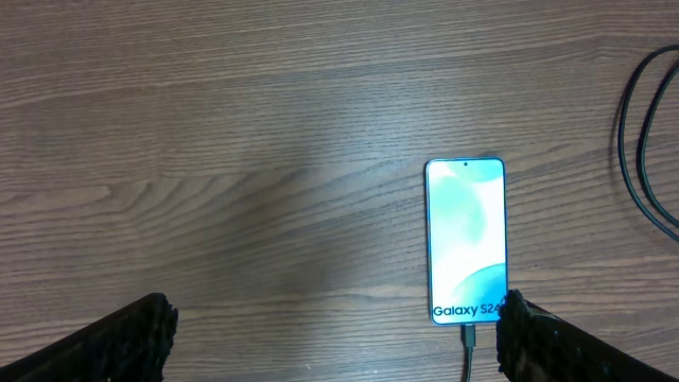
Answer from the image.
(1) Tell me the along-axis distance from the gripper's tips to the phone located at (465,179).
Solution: Roughly 8.9 in.
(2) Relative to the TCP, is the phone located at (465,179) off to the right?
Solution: Yes.
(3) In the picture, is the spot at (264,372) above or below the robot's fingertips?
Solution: Below.
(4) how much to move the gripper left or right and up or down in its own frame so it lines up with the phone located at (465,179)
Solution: 4.6 in to the right, 2.4 in down.
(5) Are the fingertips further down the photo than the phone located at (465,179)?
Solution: Yes.
